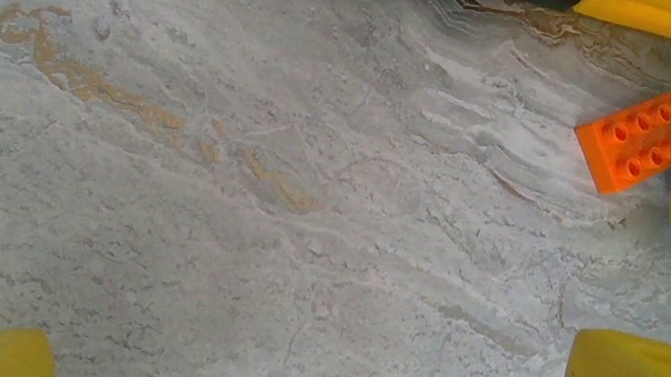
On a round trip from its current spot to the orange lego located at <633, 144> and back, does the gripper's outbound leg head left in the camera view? No.
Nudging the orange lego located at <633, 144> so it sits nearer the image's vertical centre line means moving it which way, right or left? Left.
